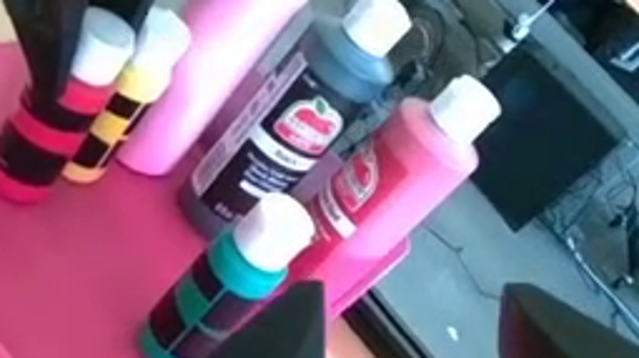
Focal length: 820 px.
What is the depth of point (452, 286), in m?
2.328
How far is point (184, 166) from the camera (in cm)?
48.3
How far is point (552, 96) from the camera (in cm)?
276.4
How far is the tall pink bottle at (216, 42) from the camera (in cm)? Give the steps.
Physical size ≈ 4.4 cm
Endpoints: (180, 13), (248, 68)
Apparent size = √((248 - 180)² + (68 - 13)²) = 87 px
Distance = focal length × physical size / apparent size = 820 × 4.4 / 87 = 41.5 cm
